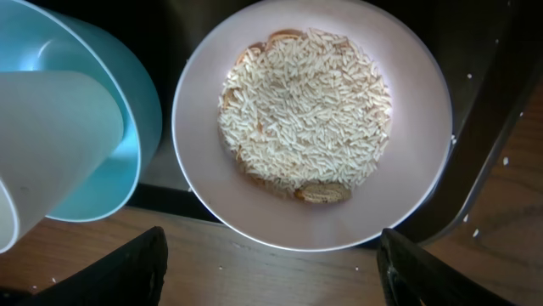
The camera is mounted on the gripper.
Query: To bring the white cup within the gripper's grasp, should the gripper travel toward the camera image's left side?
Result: Yes.
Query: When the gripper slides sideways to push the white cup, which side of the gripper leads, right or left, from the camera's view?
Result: Left.
